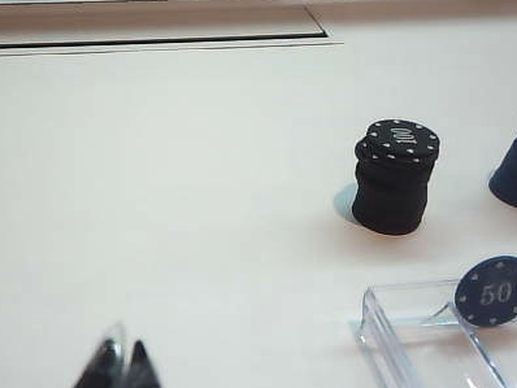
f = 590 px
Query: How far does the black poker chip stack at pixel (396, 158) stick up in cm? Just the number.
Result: 5.4
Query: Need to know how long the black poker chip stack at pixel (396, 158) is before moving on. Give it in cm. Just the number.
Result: 6.6
